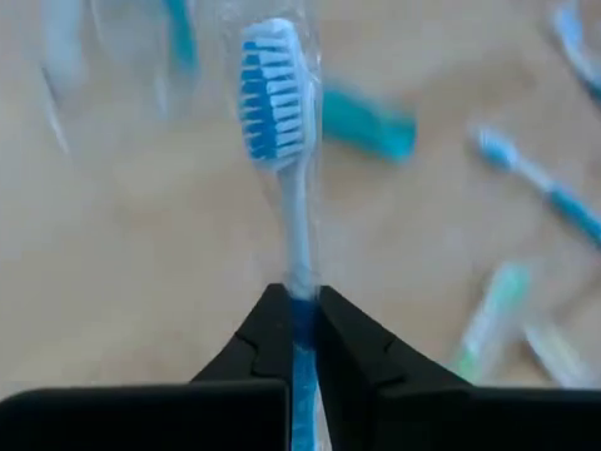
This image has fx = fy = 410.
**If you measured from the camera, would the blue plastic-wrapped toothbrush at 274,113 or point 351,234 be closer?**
the blue plastic-wrapped toothbrush at 274,113

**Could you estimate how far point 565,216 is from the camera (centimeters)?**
roughly 31.5 centimeters

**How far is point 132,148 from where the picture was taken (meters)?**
roughly 0.226 meters

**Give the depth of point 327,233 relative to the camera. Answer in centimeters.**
roughly 24.7 centimeters

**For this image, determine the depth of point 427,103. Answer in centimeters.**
roughly 31.5 centimeters

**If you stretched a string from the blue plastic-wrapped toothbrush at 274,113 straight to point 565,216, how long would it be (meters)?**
roughly 0.307 meters

